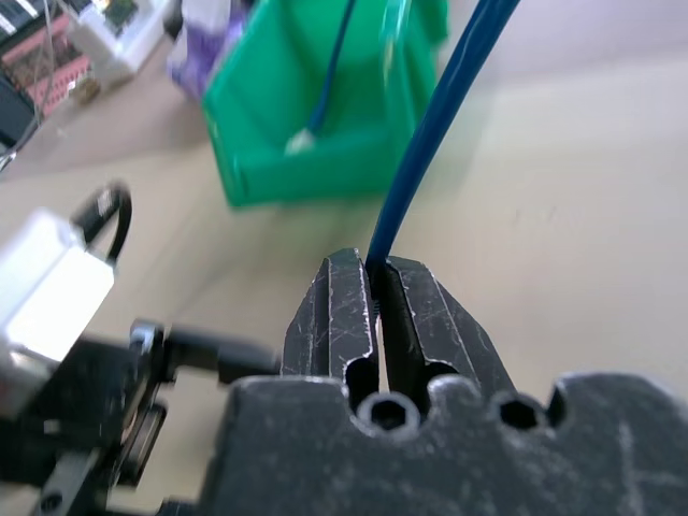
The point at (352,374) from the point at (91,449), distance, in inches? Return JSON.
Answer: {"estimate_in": 5}
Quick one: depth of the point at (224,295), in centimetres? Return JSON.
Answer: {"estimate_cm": 26}
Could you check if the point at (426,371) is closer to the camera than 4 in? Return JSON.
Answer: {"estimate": true}
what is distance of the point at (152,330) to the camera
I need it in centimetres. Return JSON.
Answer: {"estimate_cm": 18}
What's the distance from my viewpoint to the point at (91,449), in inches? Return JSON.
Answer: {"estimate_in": 5}
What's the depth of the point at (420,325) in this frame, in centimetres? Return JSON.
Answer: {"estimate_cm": 7}
